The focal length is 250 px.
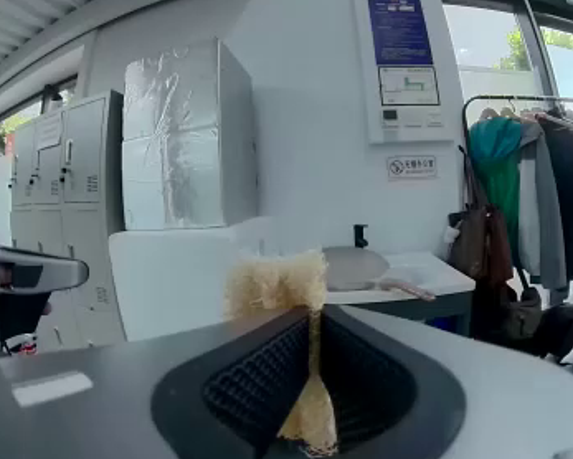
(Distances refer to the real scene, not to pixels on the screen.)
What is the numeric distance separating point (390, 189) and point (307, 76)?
0.700 m

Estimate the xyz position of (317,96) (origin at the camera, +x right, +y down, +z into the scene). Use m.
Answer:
(0.144, -0.649, 1.100)

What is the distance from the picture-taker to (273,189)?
3.920 feet

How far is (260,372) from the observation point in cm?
8.1

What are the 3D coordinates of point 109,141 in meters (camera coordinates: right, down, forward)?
(-0.719, -0.324, 0.868)

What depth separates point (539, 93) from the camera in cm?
107.7

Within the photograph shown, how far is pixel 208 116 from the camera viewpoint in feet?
2.545

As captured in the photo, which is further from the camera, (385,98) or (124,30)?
(124,30)

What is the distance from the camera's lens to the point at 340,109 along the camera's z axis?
1.092 m

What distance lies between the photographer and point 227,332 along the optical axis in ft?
0.297

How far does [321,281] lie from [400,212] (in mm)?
1133

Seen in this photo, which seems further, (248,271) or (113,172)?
(113,172)

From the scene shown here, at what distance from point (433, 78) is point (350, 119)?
0.480 meters

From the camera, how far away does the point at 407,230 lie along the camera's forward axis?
111.8 centimetres

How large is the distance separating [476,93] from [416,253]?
1184mm

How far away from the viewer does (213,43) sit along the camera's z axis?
28.85 inches

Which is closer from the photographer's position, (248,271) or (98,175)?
(248,271)
